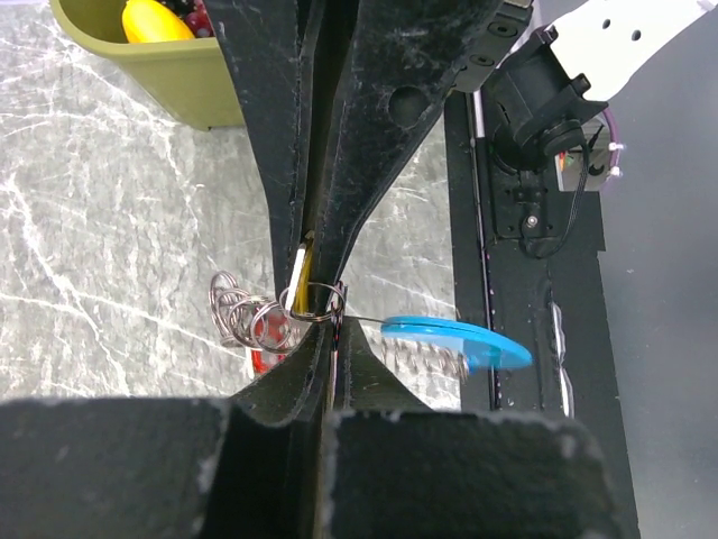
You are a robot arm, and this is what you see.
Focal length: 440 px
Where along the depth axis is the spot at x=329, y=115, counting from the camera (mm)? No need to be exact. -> The camera sees the spot at x=329, y=115 at a depth of 89 mm.
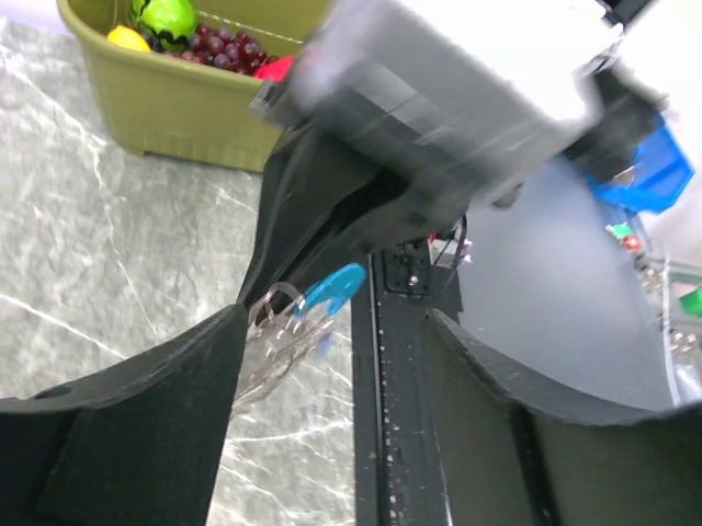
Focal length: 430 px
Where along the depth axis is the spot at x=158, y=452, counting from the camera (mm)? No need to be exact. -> The camera sees the spot at x=158, y=452 at a depth of 87 mm.
